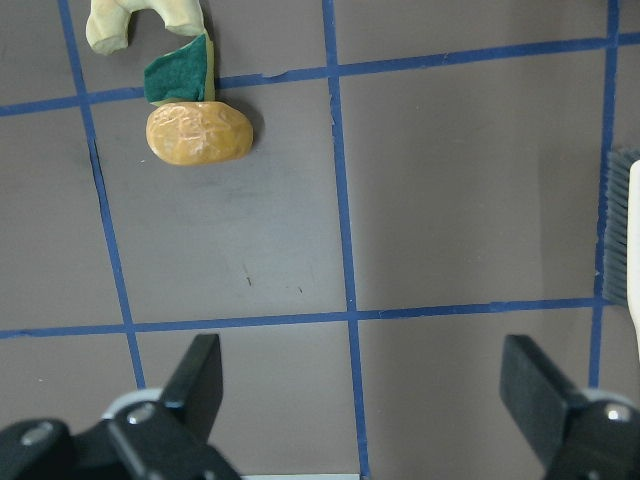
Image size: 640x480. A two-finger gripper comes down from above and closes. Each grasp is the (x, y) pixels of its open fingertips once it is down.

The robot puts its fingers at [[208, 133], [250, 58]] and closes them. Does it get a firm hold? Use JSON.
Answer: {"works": false, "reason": "finger_hits_object"}

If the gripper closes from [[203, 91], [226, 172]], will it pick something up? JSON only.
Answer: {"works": true}

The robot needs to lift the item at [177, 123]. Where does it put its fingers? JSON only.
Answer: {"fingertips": [[200, 92], [205, 177]]}

